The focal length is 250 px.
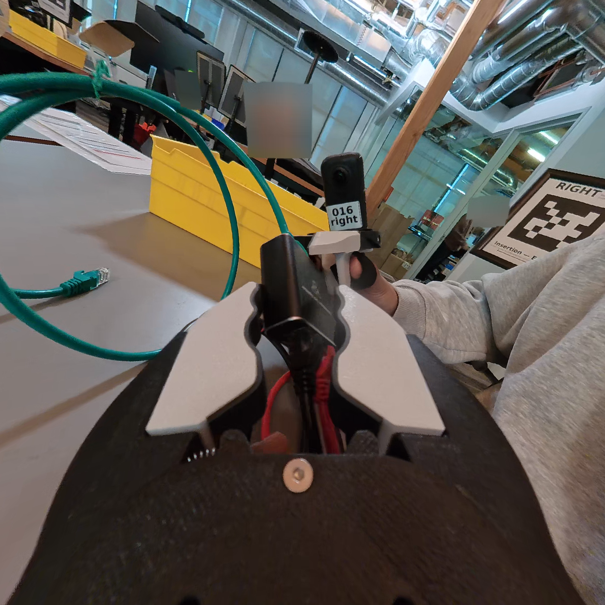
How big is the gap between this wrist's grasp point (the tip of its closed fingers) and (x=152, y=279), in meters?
0.190

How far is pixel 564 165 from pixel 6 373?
3.593 m

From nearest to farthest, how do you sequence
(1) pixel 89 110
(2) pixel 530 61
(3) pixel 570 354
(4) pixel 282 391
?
1. (4) pixel 282 391
2. (3) pixel 570 354
3. (2) pixel 530 61
4. (1) pixel 89 110

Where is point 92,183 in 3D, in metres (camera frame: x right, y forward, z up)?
(-0.310, 0.374, 0.176)

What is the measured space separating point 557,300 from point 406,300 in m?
0.156

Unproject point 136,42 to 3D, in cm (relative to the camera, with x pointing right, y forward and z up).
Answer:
(-124.0, 189.6, 194.4)

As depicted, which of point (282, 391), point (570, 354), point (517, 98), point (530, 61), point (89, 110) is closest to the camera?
point (282, 391)

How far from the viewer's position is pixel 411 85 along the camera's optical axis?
358.1 cm

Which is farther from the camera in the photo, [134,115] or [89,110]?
[89,110]

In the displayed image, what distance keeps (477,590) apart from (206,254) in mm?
377

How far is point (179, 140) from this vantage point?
3314 mm

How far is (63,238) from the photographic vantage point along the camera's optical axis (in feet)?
0.807

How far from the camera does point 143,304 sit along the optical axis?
8.83 inches

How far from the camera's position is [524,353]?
0.959 feet

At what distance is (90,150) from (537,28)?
309.8 cm

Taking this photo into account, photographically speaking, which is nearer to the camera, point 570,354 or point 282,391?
point 282,391

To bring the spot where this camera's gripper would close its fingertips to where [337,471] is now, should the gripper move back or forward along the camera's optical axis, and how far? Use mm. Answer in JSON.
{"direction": "back", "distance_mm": 94}

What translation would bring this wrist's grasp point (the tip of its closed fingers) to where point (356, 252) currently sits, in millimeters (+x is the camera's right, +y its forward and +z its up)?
(52, 92, 37)

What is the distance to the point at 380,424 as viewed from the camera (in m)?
0.064

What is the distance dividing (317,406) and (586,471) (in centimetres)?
25.8

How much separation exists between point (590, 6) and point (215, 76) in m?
2.574

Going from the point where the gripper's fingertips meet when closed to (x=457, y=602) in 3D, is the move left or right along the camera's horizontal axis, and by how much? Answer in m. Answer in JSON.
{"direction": "right", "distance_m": 0.024}

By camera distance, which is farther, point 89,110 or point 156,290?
point 89,110

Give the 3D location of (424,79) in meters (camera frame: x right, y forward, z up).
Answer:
(1.613, 3.345, 2.933)

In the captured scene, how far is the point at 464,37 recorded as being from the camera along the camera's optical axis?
83.58 inches

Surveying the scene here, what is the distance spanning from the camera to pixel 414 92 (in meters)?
3.828

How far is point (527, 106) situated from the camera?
309.3cm
